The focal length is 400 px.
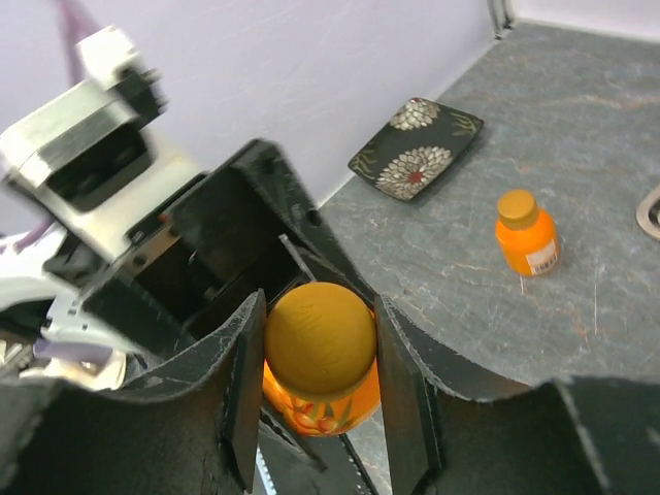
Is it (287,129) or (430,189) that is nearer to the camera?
(430,189)

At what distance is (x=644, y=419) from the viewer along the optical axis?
0.032 m

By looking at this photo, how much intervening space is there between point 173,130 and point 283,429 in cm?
61.0

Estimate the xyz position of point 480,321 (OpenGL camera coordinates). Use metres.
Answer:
(0.193, -0.093, -0.510)

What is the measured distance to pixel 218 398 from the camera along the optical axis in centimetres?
6.8

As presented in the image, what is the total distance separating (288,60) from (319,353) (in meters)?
0.660

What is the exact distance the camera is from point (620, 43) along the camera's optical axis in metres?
0.618

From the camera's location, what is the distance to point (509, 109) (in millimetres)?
665

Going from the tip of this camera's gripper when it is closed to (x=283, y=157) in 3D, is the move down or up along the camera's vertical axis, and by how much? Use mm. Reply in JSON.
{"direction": "up", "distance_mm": 63}

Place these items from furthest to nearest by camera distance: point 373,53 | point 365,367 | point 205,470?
1. point 373,53
2. point 365,367
3. point 205,470

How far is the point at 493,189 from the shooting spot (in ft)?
1.977

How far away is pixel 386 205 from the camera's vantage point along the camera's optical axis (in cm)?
70.1

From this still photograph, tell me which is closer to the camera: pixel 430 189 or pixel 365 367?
pixel 365 367

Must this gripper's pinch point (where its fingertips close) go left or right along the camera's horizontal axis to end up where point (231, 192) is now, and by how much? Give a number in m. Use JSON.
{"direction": "left", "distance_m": 0.044}

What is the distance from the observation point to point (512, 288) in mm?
511

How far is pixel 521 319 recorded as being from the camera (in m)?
0.485

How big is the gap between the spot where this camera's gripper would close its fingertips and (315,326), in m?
0.016

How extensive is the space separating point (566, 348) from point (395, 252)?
0.272 m

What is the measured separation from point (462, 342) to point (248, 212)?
0.397 m

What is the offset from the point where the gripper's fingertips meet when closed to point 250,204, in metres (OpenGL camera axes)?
(-0.037, 0.042, -0.051)

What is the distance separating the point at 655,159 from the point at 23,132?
0.633 m

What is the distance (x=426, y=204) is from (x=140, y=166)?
536 millimetres

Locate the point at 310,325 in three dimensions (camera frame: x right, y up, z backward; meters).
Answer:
(-0.006, -0.026, -0.134)

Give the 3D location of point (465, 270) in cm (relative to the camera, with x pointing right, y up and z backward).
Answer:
(19.0, -3.1, -55.8)

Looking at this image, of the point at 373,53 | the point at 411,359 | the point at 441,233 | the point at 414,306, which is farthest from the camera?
the point at 373,53

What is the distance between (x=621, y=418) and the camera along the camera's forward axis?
3.2cm

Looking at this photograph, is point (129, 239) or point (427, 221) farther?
point (427, 221)
